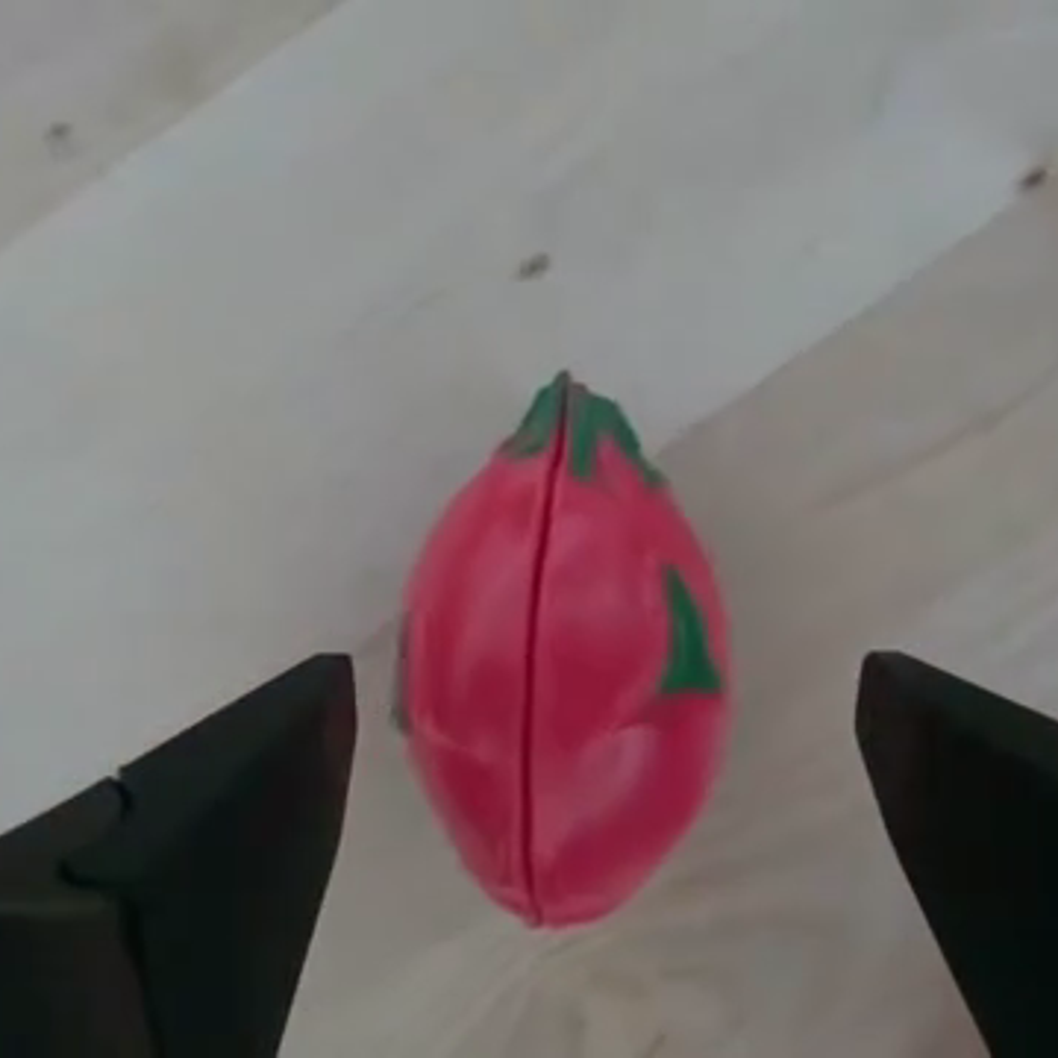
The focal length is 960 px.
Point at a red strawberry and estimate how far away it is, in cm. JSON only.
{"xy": [562, 700], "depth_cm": 11.5}
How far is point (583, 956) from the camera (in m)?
0.16
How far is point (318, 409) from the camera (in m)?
0.16
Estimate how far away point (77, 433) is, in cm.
16.0
